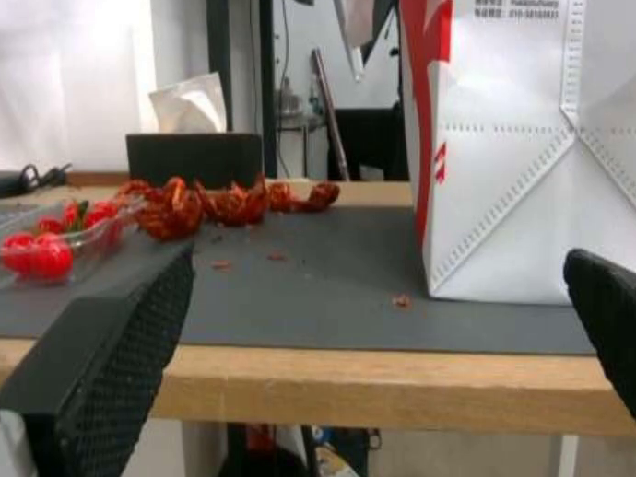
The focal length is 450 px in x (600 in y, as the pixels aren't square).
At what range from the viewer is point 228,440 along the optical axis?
135.3cm

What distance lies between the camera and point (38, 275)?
1.287 feet

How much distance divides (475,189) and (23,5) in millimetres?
996

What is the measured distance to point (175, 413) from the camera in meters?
0.266

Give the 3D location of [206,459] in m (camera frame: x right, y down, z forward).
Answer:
(-0.302, 0.451, 1.231)

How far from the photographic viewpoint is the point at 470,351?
0.269 m

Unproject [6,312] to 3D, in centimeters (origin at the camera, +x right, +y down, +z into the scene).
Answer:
(-23.5, 4.2, 34.9)

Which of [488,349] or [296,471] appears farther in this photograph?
[296,471]

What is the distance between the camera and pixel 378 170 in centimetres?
284.8

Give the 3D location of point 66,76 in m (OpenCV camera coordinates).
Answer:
(-0.498, -0.241, 0.913)

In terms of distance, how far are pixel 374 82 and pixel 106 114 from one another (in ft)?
7.116

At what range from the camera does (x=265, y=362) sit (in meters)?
0.273

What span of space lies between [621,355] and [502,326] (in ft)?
0.690

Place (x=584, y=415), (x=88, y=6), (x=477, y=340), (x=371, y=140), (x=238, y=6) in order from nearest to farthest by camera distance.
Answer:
1. (x=584, y=415)
2. (x=477, y=340)
3. (x=88, y=6)
4. (x=238, y=6)
5. (x=371, y=140)

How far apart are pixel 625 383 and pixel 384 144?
2.775m

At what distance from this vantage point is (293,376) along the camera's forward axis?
257 mm

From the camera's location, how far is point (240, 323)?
0.319m

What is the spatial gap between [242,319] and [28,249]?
0.666 ft

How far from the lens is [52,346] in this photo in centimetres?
8.3

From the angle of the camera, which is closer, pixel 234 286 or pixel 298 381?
pixel 298 381

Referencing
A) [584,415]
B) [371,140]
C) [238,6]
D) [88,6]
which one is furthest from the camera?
[371,140]

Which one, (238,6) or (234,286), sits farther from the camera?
(238,6)
